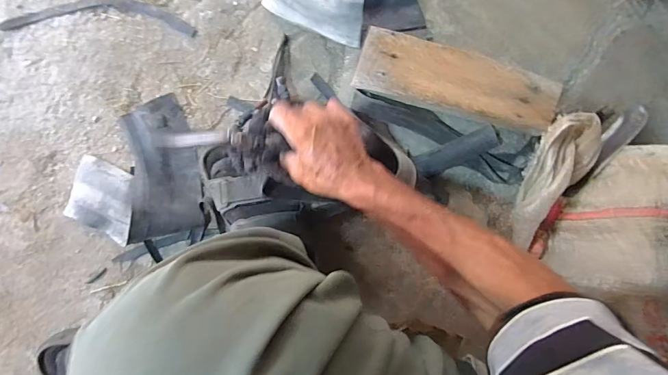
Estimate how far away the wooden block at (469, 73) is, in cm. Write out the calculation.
Endpoints: (359, 56), (555, 108)
Actual size ≈ 29.6 cm
Size in pixels = sqrt((555 - 359)^2 + (108 - 56)^2) = 203 px
Focal length ≈ 380 px
Distance = focal length * actual size / size in pixels = 380 * 29.6 / 203 = 55.4 cm
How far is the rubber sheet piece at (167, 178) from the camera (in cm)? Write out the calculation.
Endpoints: (152, 100), (166, 235)
Actual size ≈ 19.7 cm
Size in pixels = sqrt((166 - 152)^2 + (235 - 100)^2) = 136 px
Distance = focal length * actual size / size in pixels = 380 * 19.7 / 136 = 55.0 cm
